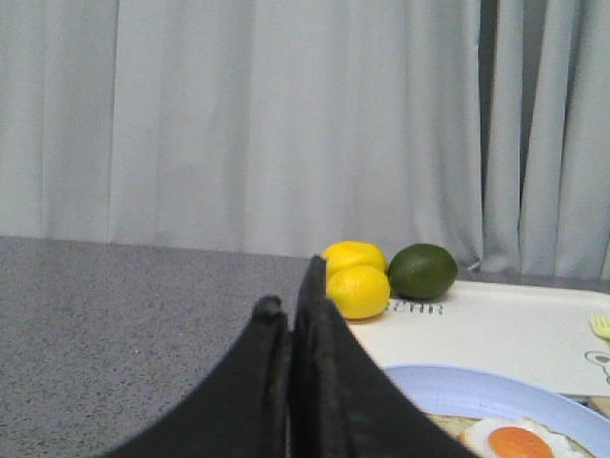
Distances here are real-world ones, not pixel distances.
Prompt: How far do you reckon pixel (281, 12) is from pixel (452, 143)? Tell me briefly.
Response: Somewhere around 0.288 meters.

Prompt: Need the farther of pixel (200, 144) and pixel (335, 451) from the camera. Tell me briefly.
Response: That would be pixel (200, 144).

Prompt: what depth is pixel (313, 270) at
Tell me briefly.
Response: Looks like 0.133 meters.

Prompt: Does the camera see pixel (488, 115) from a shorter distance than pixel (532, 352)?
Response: nope

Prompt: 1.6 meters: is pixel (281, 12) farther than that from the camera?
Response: nope

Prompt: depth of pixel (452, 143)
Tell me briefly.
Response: 0.792 meters.

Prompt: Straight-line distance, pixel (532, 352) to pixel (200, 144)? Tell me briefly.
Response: ~0.478 meters

